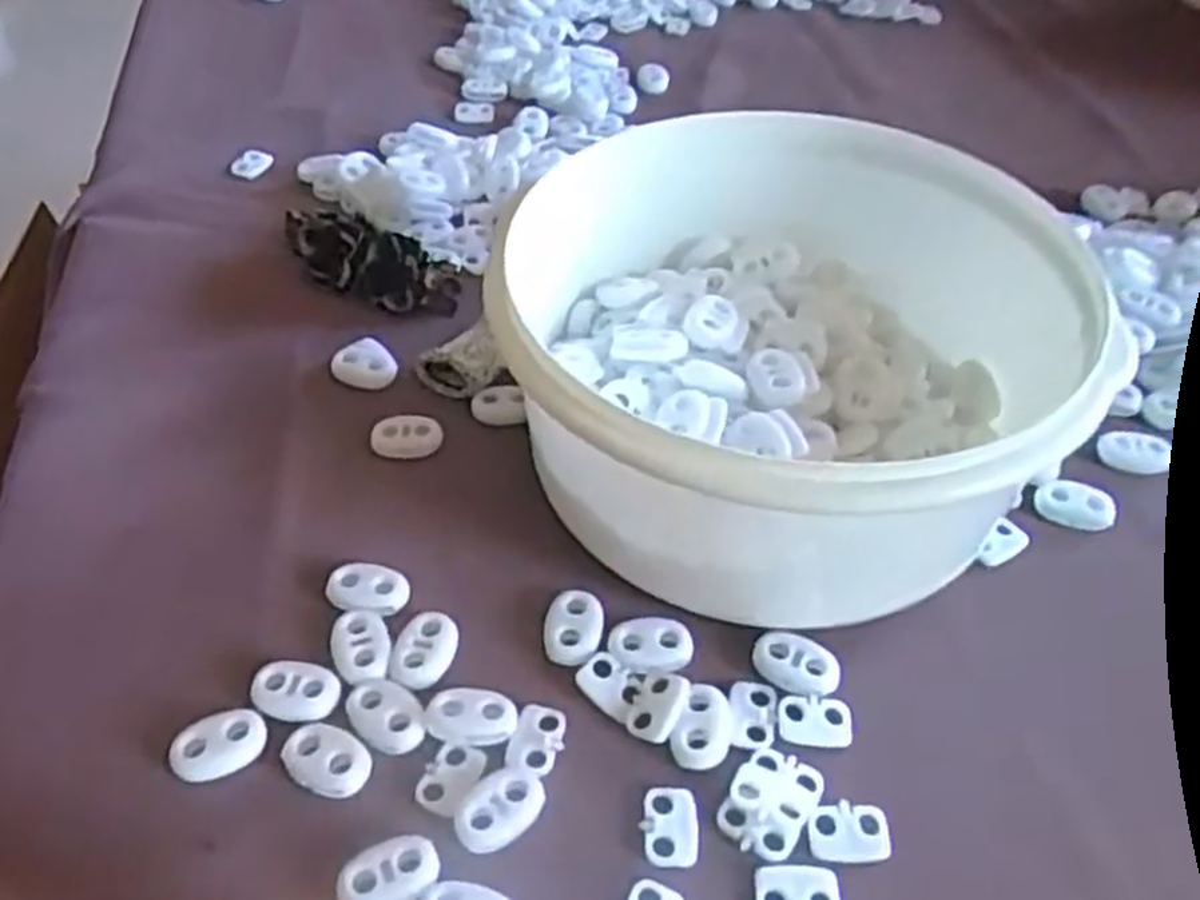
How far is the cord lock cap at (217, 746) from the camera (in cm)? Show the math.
Edge pixels: (168, 763), (267, 730)
Physical span ≈ 2.6 cm
Apparent span = √((267 − 168)² + (763 − 730)²) = 104 px
Focal length ≈ 980 px
Distance from the camera = focal length × physical span / apparent span = 980 × 2.6 / 104 = 24.5 cm
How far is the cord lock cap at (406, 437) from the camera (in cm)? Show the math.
Edge pixels: (369, 437), (443, 437)
Physical span ≈ 2.4 cm
Apparent span = 443 − 369 = 74 px
Distance from the camera = focal length × physical span / apparent span = 980 × 2.4 / 74 = 31.8 cm
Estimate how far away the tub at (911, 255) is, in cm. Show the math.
Edge pixels: (494, 344), (1137, 344)
Physical span ≈ 18.9 cm
Apparent span = 1137 − 494 = 643 px
Distance from the camera = focal length × physical span / apparent span = 980 × 18.9 / 643 = 28.8 cm
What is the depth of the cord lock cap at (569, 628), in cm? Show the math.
Edge pixels: (573, 589), (573, 666)
Physical span ≈ 2.1 cm
Apparent span = 666 − 589 = 77 px
Distance from the camera = focal length × physical span / apparent span = 980 × 2.1 / 77 = 26.7 cm
